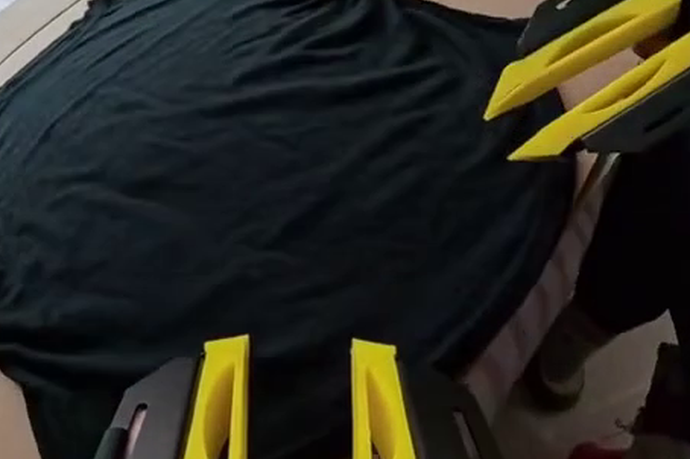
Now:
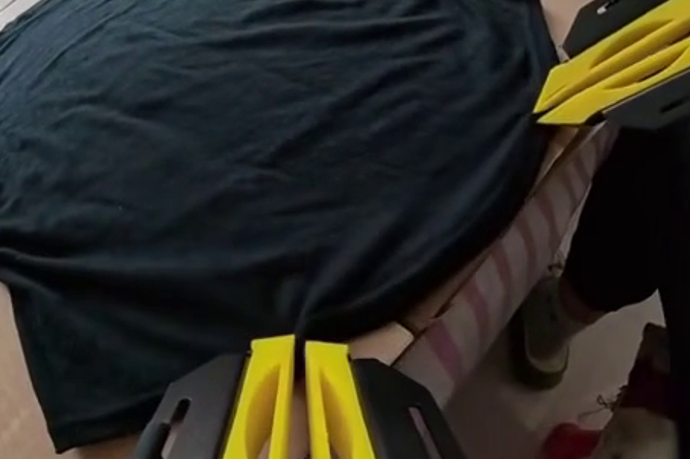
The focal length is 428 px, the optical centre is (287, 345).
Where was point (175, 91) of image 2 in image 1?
[171, 167]
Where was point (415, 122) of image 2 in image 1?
[420, 188]
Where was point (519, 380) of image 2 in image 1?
[536, 405]
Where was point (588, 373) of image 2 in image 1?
[606, 396]
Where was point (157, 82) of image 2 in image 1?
[152, 157]
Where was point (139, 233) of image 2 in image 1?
[147, 328]
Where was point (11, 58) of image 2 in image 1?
[2, 129]
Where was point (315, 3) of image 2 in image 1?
[306, 59]
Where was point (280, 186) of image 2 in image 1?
[287, 270]
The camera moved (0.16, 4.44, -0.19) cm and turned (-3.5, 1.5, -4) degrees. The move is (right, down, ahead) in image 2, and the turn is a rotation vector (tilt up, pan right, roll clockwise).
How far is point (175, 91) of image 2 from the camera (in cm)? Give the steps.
Same point in image 1: (171, 167)
Lens distortion: too large to triangulate
Depth by eye ≈ 35.1 cm
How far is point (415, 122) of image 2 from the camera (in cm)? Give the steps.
Same point in image 1: (420, 188)
Lens distortion: too large to triangulate
Depth by eye ≈ 30.6 cm
